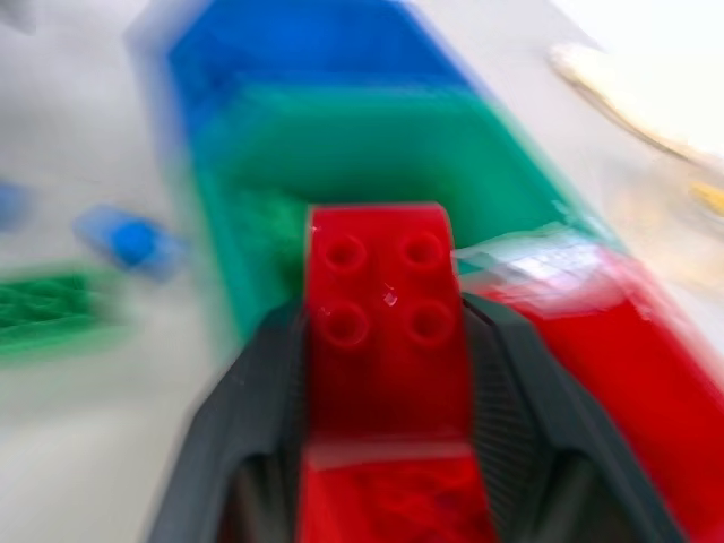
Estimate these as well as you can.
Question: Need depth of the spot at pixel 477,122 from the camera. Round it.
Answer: 0.26 m

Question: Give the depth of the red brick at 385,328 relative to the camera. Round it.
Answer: 0.08 m

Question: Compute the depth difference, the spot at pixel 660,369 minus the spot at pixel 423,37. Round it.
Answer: -0.10 m

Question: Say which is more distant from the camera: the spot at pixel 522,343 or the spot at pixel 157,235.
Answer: The spot at pixel 157,235

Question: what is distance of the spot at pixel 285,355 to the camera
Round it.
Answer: 0.07 m

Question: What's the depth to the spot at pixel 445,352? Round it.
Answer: 0.08 m

